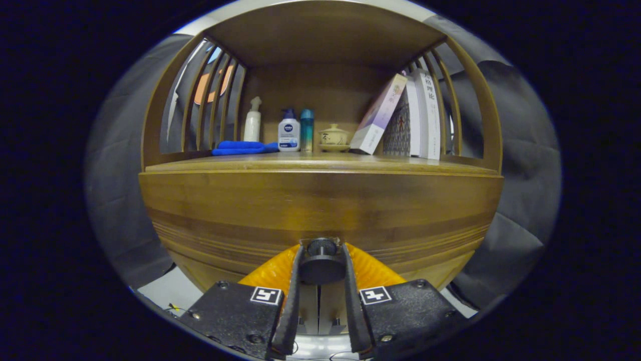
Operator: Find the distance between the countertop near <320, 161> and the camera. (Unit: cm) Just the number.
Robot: 13.5
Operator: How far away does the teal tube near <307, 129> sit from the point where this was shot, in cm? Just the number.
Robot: 42.6
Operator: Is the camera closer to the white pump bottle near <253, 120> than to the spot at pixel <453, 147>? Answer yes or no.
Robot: No.
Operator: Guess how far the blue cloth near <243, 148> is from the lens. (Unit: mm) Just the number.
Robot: 316
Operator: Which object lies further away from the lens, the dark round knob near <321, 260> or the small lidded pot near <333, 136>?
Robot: small lidded pot
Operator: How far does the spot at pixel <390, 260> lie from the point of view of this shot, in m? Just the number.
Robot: 0.153
